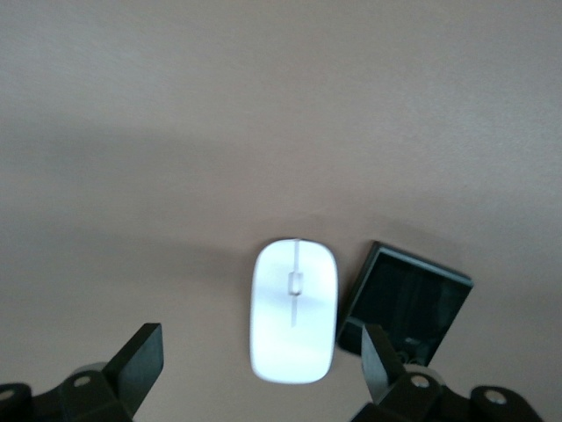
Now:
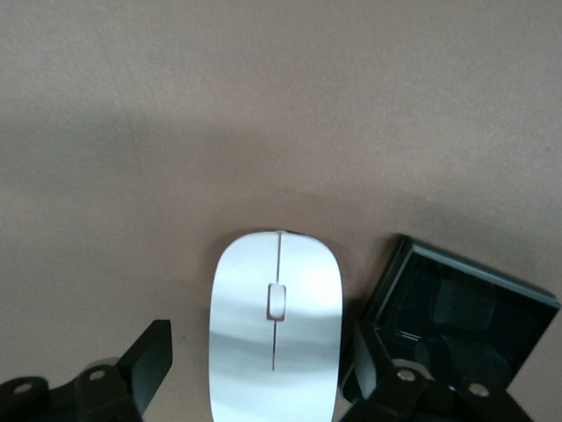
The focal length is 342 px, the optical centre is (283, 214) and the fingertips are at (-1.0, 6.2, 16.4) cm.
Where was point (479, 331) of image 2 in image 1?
[422, 303]
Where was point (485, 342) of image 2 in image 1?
[426, 311]
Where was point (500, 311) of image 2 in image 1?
[436, 290]
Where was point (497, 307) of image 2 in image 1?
[434, 287]
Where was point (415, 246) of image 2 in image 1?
[382, 248]
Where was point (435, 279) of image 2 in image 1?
[395, 269]
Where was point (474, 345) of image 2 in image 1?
[419, 312]
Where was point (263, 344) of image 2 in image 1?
[286, 311]
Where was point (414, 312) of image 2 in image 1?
[381, 291]
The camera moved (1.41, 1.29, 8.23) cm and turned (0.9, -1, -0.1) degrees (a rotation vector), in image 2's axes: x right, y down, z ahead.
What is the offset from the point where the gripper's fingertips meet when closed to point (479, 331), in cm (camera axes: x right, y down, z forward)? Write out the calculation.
In image 1: (422, 303)
Lens distortion: small
With the camera's turn undone = (422, 303) rotated by (-0.9, 1, 0.1) degrees = (429, 310)
Parallax in x = 429 - 479 = -50 px
Pixels from centre = 429 - 283 = 146 px
Depth = (focal length * move right - pixels from centre * move ahead) / parallax = (342 * 1.41 - 146 * 8.23) / (-50) = (482.22 - 1201.58) / (-50) = -719.36 / (-50) = 14.4 cm
Right of the camera = (x - centre x) * depth / focal length = (479 - 283) * 14.4 / 342 = 8.3 cm
Down from the camera = (y - centre y) * depth / focal length = (331 - 214) * 14.4 / 342 = 4.9 cm
Offset = (right, down, depth) - fingertips = (8.3, 4.9, 14.4) - (-1.0, 6.2, 16.4) = (9.3, -1.3, -2.0) cm
Between the fingers? no
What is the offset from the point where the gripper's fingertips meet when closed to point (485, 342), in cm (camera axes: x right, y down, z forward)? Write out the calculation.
In image 1: (426, 311)
Lens distortion: small
With the camera's turn undone = (426, 311) rotated by (-0.9, 1, 0.1) degrees = (434, 318)
Parallax in x = 434 - 485 = -51 px
Pixels from centre = 434 - 283 = 151 px
Depth = (focal length * move right - pixels from centre * move ahead) / parallax = (342 * 1.41 - 151 * 8.23) / (-51) = (482.22 - 1242.73) / (-51) = -760.51 / (-51) = 14.9 cm
Right of the camera = (x - centre x) * depth / focal length = (485 - 283) * 14.9 / 342 = 8.8 cm
Down from the camera = (y - centre y) * depth / focal length = (342 - 214) * 14.9 / 342 = 5.6 cm
Offset = (right, down, depth) - fingertips = (8.8, 5.6, 14.9) - (-1.0, 6.2, 16.4) = (9.8, -0.6, -1.5) cm
Between the fingers? no
